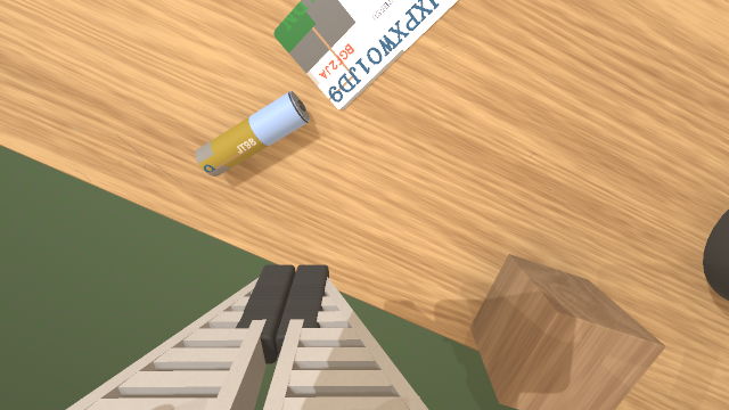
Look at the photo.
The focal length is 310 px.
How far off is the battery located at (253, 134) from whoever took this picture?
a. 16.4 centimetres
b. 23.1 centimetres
a
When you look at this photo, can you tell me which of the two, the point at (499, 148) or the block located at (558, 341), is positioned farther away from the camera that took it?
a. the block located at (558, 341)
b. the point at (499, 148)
b
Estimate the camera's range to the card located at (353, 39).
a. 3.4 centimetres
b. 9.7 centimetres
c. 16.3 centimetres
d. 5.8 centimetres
c
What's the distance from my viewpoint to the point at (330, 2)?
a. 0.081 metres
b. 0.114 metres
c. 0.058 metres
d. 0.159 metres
d
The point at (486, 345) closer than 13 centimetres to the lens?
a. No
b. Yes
a
